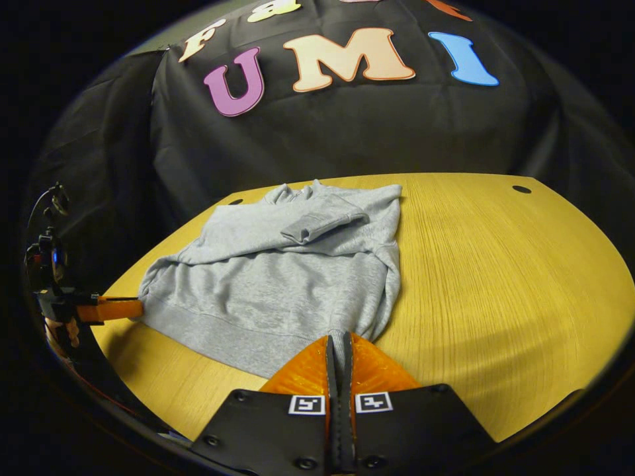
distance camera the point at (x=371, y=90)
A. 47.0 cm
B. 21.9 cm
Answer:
A
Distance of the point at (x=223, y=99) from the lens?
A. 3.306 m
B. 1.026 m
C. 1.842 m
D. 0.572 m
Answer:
D
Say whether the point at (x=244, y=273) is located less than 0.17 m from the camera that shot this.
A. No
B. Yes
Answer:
A
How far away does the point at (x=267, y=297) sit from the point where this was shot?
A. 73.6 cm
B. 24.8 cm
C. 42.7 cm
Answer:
B
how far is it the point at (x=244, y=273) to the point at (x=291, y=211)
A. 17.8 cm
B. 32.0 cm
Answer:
A
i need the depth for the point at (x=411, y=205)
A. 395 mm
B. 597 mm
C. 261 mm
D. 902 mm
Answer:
A
